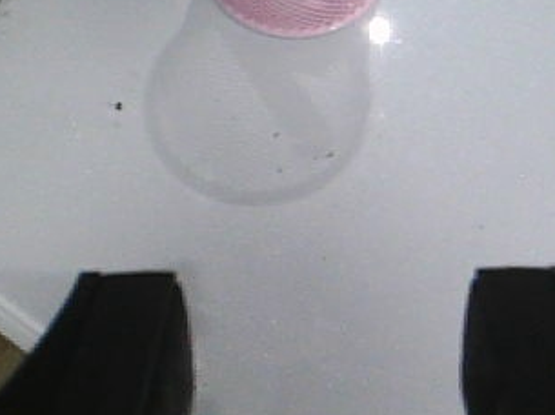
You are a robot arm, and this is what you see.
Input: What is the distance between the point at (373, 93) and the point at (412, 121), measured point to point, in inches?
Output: 0.8 in
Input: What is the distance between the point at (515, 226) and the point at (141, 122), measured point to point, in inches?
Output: 6.0 in
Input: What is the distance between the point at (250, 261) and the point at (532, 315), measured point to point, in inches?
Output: 9.5 in
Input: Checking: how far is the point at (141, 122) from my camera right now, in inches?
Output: 14.2 in
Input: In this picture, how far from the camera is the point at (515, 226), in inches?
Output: 13.6 in
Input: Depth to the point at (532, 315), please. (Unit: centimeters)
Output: 10.2 cm
